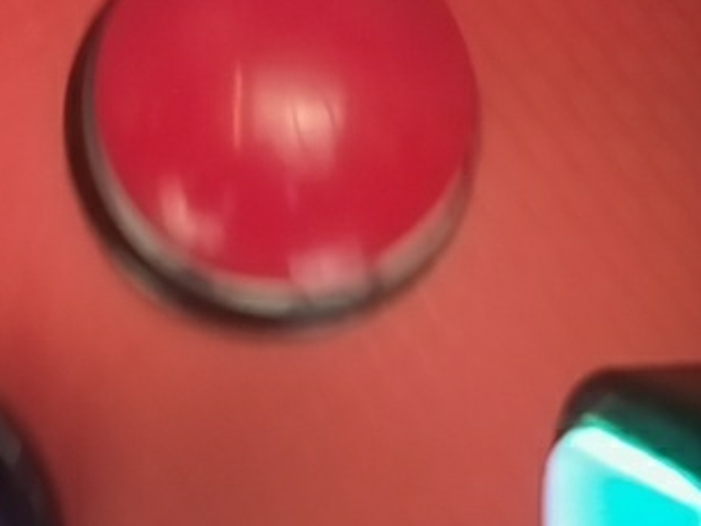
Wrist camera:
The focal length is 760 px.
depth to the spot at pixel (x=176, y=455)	16.1cm
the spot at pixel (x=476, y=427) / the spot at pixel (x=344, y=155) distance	7.5cm
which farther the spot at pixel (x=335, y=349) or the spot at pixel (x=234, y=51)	the spot at pixel (x=335, y=349)
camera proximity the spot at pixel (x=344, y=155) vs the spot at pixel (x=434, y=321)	the spot at pixel (x=344, y=155)
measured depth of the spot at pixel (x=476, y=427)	17.4cm
